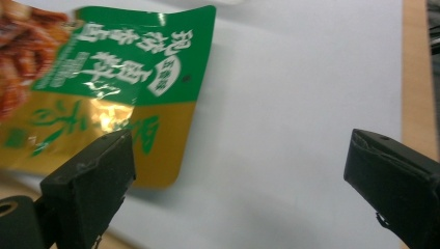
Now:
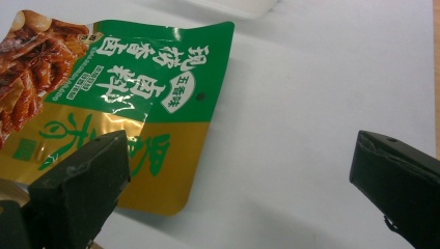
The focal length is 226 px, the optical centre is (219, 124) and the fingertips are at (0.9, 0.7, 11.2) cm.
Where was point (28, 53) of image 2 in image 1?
[10, 42]
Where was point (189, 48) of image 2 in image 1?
[172, 32]
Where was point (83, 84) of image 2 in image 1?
[68, 71]
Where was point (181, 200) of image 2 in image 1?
[172, 175]
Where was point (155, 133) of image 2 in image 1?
[144, 115]
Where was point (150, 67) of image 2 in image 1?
[135, 53]
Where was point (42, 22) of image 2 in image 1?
[19, 10]
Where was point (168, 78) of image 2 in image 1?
[154, 63]
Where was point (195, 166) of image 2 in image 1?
[184, 143]
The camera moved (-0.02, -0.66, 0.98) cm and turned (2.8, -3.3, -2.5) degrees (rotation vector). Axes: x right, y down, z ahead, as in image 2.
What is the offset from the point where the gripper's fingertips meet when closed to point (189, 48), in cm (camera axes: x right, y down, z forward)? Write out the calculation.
In image 1: (172, 32)
Lens distortion: small
Without the rotation = (172, 32) rotated by (-2.8, 3.3, 2.5) degrees = (190, 44)
Shift in y = 44 - 48 = -4 px, too small to triangulate
Depth ≈ 20.2 cm
Right of the camera = (x - centre x) · depth / focal length = (189 - 219) · 20.2 / 226 = -2.7 cm
Down from the camera = (y - centre y) · depth / focal length = (48 - 124) · 20.2 / 226 = -6.8 cm
Offset = (right, down, depth) - fingertips = (-2.7, -6.8, 20.2) - (0.9, 0.7, 11.2) = (-3.6, -7.5, 9.0) cm
Would closing now pinch that exact spot? no
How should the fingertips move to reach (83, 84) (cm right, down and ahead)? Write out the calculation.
In image 1: (68, 71)
Lens distortion: small
Without the rotation = (68, 71) rotated by (-2.8, 3.3, 2.5) degrees = (90, 78)
Shift in x = 90 - 83 = 7 px, too small to triangulate
Depth ≈ 18.0 cm
Right of the camera = (x - centre x) · depth / focal length = (83 - 219) · 18.0 / 226 = -10.8 cm
Down from the camera = (y - centre y) · depth / focal length = (84 - 124) · 18.0 / 226 = -3.2 cm
Offset = (right, down, depth) - fingertips = (-10.8, -3.2, 18.0) - (0.9, 0.7, 11.2) = (-11.7, -3.9, 6.8) cm
Would closing now pinch that exact spot? no
